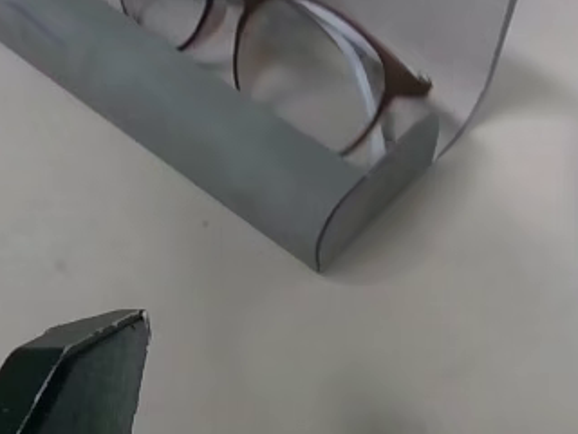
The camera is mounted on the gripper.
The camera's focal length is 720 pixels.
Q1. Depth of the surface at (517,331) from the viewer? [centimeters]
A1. 15.6 centimeters.

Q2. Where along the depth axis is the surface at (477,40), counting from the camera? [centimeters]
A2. 19.3 centimeters.

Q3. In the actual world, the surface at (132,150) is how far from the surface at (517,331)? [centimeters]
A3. 10.5 centimeters.

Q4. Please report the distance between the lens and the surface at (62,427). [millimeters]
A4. 70 millimeters.

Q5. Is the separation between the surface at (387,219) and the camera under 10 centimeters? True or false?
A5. False.

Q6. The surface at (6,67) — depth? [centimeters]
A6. 20.0 centimeters.

